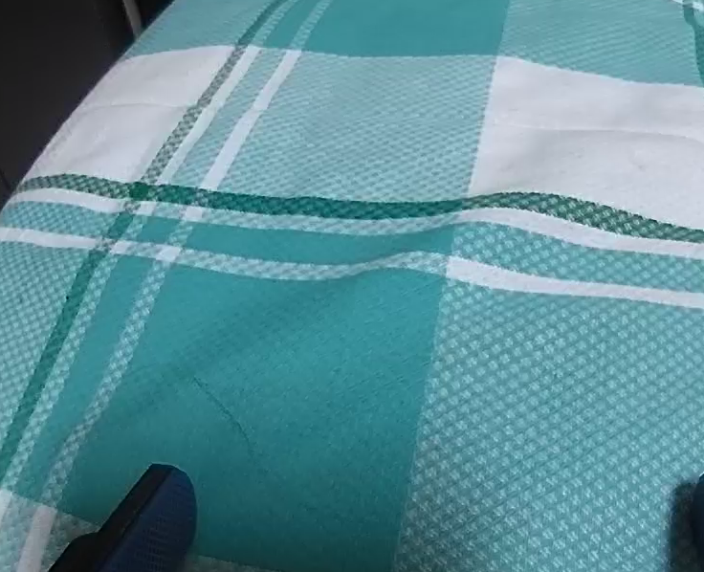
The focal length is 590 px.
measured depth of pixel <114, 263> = 15.4 centimetres
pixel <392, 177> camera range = 16.1 centimetres
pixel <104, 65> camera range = 72.8 centimetres
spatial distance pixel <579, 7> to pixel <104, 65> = 70.2 centimetres
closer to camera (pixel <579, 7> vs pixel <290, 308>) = pixel <290, 308>
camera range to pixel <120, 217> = 16.5 centimetres
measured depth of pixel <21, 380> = 13.5 centimetres
